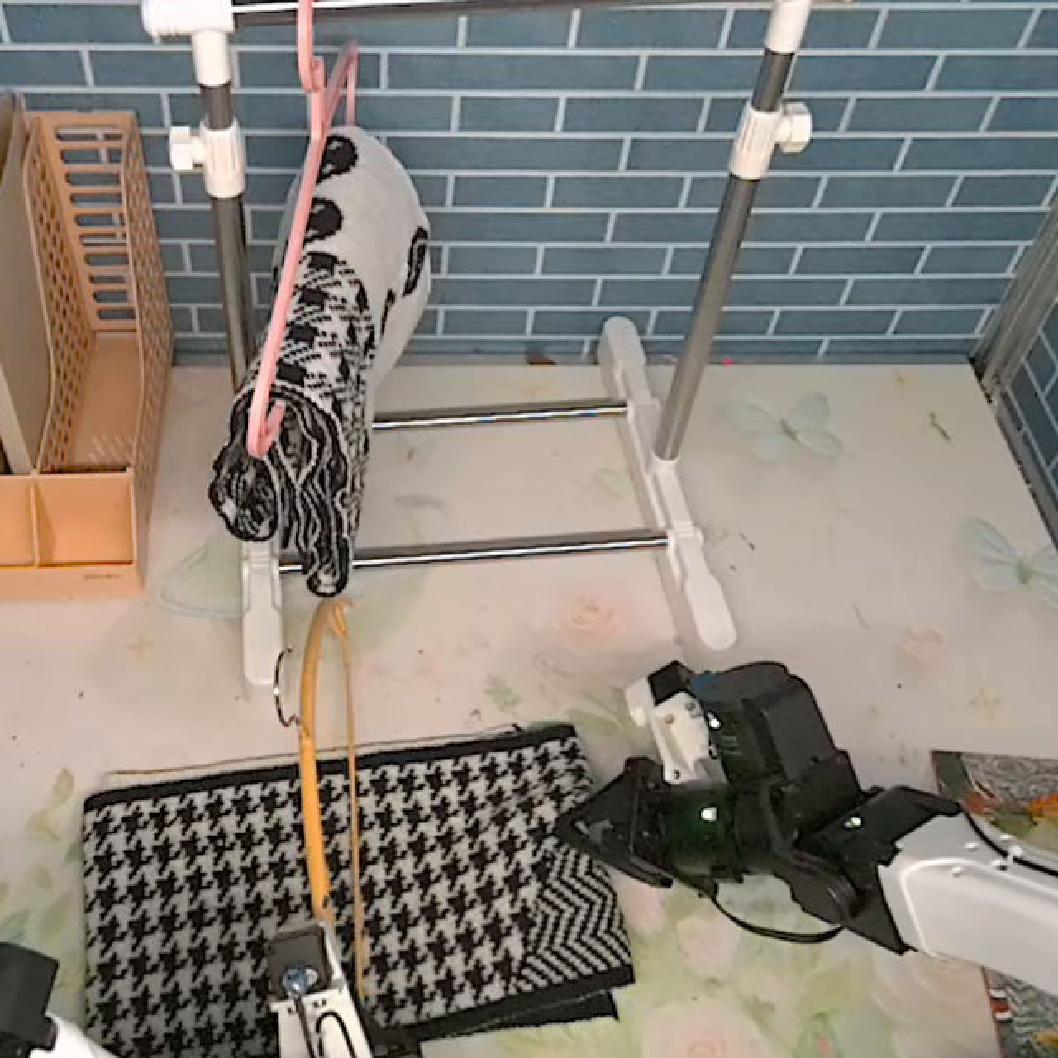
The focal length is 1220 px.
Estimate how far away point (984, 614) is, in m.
1.063
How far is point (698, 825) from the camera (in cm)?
76.1
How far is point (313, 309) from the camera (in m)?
0.807
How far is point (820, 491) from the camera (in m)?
1.159
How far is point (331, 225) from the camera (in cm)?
86.8
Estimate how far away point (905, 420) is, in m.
1.206
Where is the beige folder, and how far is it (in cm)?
(2, 303), 89.2 cm
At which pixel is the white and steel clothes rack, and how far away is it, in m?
(214, 161), 0.798 m
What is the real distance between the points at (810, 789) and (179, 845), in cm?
44.6
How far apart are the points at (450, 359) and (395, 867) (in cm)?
56.2
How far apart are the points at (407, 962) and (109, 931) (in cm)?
20.9
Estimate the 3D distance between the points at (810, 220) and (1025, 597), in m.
0.389
